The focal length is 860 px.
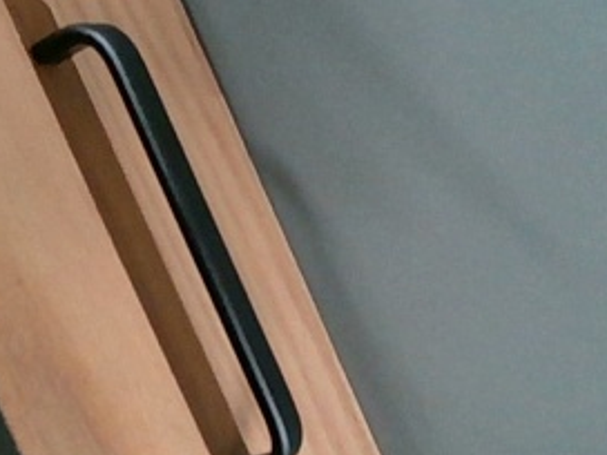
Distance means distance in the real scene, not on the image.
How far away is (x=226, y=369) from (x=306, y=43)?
162 millimetres

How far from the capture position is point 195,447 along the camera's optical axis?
251 mm

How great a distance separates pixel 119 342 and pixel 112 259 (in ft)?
0.08

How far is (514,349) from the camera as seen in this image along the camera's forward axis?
15.49 inches

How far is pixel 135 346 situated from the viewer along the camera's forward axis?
0.794ft

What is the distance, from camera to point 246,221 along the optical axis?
1.287 ft

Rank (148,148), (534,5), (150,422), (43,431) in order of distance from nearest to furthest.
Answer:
(43,431) → (150,422) → (148,148) → (534,5)

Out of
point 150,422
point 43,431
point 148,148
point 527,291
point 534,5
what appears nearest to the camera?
point 43,431

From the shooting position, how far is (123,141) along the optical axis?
309 mm

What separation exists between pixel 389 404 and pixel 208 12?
208 mm

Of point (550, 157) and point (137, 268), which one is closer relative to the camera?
point (137, 268)

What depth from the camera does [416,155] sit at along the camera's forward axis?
0.39 m

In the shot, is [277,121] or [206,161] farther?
[277,121]

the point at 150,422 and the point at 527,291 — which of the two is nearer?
the point at 150,422

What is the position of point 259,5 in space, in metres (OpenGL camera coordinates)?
(-0.021, 0.102, -0.399)

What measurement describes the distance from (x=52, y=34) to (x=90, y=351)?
0.408 feet

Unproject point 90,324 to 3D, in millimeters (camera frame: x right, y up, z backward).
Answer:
(-58, -26, -228)

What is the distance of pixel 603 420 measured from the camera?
1.268 feet

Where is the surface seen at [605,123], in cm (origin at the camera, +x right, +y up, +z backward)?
(12.2, 4.2, -35.9)

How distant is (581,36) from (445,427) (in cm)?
18.7

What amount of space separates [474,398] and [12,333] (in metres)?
0.26

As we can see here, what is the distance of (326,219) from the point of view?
411 millimetres

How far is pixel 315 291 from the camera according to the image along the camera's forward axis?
16.62 inches
